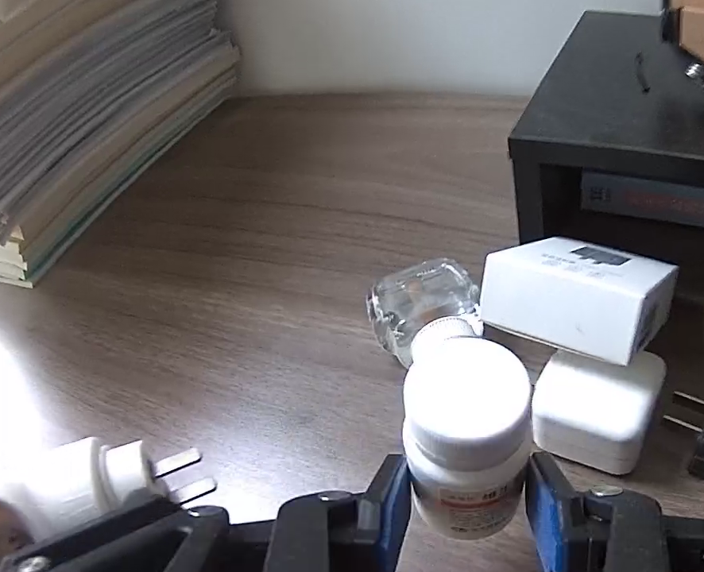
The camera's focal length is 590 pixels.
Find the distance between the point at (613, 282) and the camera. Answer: Approx. 0.181 m.
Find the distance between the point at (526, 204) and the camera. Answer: Approx. 0.246 m.
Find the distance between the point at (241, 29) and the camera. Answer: Approx. 0.524 m.
